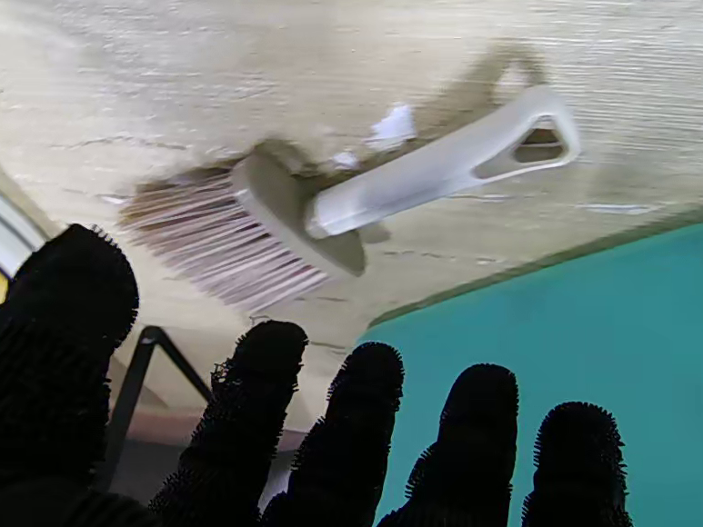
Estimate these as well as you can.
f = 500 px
farther of the brush seen at <294, 217> and point <560, 76>: The brush seen at <294, 217>.
depth reading for point <491, 116>: 17 centimetres.
camera depth of point <352, 260>: 21 centimetres.
measured depth of point <89, 173>: 22 centimetres.
camera proximity point <73, 207> vs point <269, 31>: Point <269, 31>.
